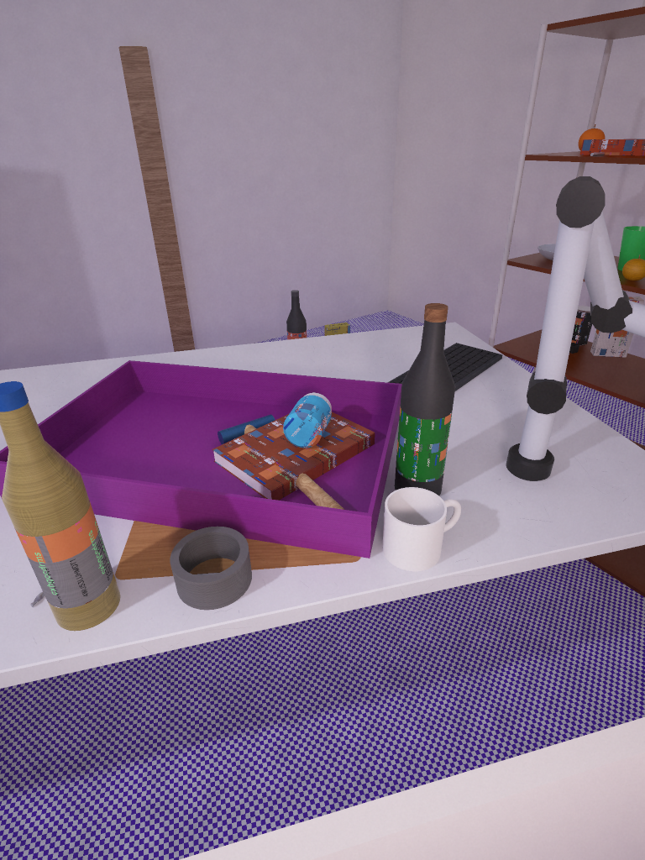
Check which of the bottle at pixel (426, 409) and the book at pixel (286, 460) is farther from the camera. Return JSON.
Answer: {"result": "book"}
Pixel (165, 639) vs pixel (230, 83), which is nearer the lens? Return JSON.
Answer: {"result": "pixel (165, 639)"}
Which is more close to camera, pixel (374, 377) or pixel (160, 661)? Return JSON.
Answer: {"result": "pixel (374, 377)"}
